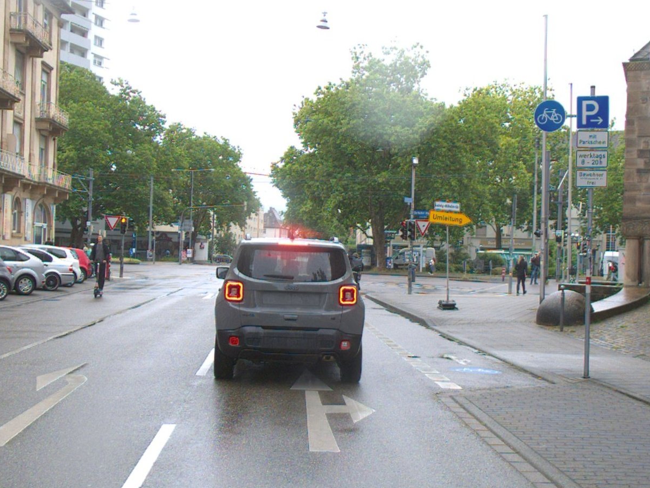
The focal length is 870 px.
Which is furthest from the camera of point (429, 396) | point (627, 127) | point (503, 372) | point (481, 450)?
point (627, 127)

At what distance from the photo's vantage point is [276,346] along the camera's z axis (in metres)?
9.76

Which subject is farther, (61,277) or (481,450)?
(61,277)

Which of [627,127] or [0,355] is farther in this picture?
[627,127]

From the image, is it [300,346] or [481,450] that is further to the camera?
[300,346]

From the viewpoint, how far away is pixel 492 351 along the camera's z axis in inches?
582

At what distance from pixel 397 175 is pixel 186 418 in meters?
72.5

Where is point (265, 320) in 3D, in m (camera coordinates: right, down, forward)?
(-0.68, 0.83, 9.87)

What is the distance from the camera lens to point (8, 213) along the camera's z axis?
44.5 m

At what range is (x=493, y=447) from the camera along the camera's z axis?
7.16m

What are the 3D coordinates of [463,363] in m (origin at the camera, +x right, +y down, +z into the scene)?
(2.09, 1.72, 13.17)

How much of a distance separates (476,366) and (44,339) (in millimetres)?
7223

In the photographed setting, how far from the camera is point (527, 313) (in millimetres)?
22888

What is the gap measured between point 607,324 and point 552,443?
1254 centimetres

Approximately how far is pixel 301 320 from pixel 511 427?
2.78 m

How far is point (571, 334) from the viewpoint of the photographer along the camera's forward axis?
1781 cm

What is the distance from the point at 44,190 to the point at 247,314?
137 feet

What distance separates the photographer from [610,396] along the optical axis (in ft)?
32.5

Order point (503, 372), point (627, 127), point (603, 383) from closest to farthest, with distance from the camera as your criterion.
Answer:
point (603, 383)
point (503, 372)
point (627, 127)

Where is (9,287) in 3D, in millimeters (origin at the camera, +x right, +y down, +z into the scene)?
(-9124, 1207, 24910)

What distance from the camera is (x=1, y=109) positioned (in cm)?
4223

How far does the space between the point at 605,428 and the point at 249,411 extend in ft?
10.9

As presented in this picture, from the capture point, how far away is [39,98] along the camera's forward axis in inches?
1964
